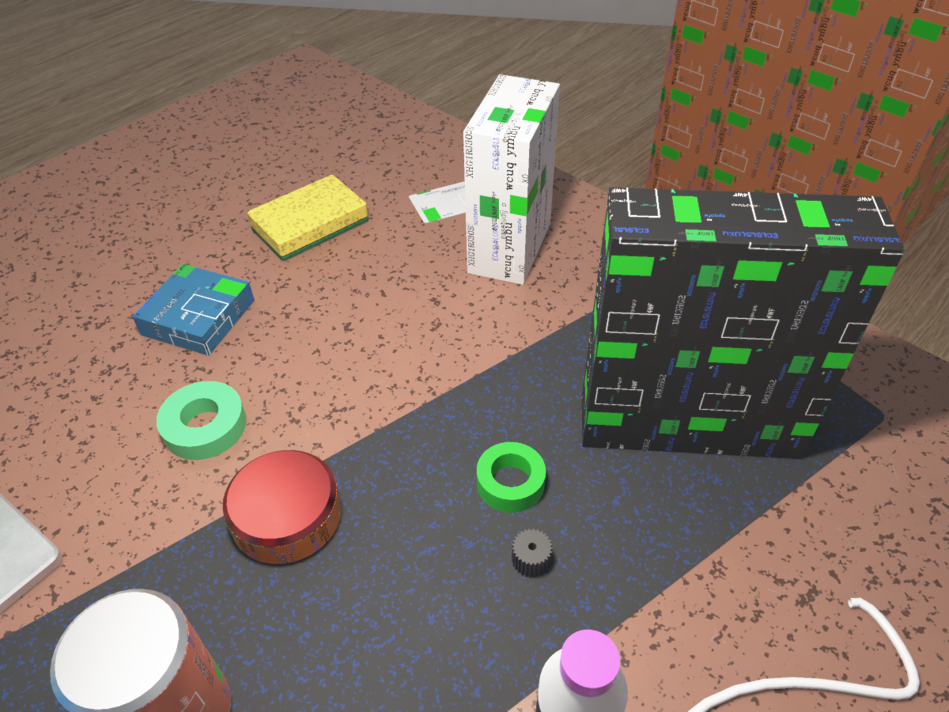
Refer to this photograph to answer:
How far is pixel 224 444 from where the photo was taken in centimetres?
66.2

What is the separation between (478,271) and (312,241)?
0.180 m

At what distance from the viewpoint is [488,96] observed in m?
0.730

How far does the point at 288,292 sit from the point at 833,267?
50.9 cm

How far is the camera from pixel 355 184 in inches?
36.27

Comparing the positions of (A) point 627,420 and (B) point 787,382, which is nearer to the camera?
(B) point 787,382

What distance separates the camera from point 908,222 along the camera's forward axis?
1759 millimetres

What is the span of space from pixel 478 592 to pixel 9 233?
0.663 meters

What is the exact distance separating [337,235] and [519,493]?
0.385m

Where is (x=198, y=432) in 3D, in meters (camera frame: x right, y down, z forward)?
(-0.228, 0.063, 0.657)

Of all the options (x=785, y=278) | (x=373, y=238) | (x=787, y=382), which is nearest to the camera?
(x=785, y=278)

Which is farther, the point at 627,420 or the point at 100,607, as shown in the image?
the point at 627,420

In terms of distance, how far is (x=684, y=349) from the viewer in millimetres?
568

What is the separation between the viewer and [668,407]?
2.022 ft

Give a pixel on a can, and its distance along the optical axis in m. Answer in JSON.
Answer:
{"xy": [282, 506], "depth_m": 0.589}

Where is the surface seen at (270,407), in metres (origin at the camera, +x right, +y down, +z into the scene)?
(-0.179, 0.045, 0.699)

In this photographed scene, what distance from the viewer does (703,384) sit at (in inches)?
23.40

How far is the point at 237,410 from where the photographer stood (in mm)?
672
